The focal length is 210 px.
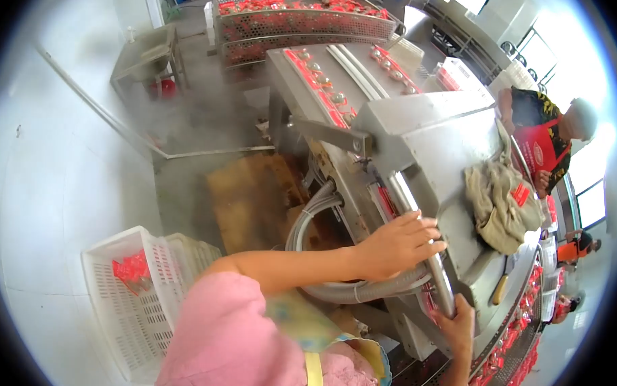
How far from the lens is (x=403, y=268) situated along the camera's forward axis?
0.867 feet

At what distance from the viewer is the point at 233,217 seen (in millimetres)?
1252

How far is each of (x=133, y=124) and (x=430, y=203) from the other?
1539 mm

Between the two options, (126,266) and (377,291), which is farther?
(126,266)

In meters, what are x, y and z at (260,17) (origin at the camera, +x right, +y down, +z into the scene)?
(-0.218, -0.813, 0.694)

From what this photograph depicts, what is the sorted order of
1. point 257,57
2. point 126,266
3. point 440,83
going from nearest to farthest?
point 126,266
point 257,57
point 440,83

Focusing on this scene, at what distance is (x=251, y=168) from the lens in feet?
4.369

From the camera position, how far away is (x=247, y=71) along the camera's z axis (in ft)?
3.311

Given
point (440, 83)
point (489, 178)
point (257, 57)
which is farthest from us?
point (440, 83)

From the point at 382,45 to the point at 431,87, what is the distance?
0.470 meters

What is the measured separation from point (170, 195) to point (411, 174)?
4.657 feet

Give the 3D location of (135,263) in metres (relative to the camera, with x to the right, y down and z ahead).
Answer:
(-0.602, 0.257, 0.513)

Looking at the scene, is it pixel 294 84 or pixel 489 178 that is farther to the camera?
pixel 294 84

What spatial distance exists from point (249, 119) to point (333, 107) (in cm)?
95.0

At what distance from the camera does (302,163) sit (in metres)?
1.223

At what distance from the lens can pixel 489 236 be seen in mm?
323

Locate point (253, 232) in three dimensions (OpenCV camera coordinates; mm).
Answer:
(-346, 247, 1263)

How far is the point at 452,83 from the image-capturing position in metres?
1.153

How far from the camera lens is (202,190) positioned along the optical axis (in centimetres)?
125.5

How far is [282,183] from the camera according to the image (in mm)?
1398

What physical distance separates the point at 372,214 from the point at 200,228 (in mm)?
1116

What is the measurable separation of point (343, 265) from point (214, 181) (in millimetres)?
1207
